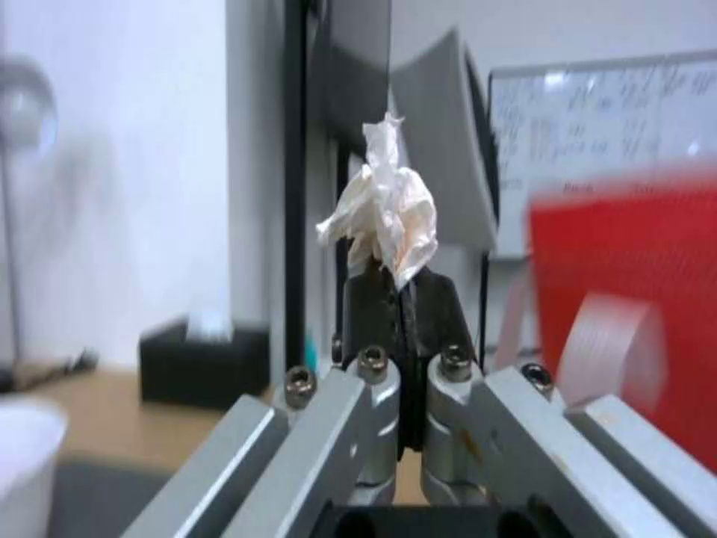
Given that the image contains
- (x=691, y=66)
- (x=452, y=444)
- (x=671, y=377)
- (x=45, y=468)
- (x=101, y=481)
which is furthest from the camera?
(x=691, y=66)

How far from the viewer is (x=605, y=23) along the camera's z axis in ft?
7.776

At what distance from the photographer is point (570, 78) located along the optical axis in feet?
8.111

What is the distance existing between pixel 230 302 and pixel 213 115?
11.24 inches

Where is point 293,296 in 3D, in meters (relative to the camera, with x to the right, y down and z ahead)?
(-0.157, 0.050, 0.873)

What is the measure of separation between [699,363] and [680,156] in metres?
3.169

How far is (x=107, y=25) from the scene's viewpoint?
726 millimetres

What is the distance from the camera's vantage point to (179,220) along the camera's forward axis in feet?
2.469

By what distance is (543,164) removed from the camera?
2589mm

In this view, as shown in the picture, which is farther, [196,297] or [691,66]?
[691,66]

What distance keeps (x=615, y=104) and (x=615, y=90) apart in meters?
0.074

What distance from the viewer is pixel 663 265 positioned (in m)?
0.128

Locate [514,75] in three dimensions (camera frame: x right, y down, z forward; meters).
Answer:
(1.078, -1.011, 2.512)

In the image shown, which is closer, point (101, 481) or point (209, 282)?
point (101, 481)

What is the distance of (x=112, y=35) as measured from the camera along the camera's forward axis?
2.385 ft

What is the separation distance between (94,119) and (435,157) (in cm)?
127.4

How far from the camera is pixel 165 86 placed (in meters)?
0.721
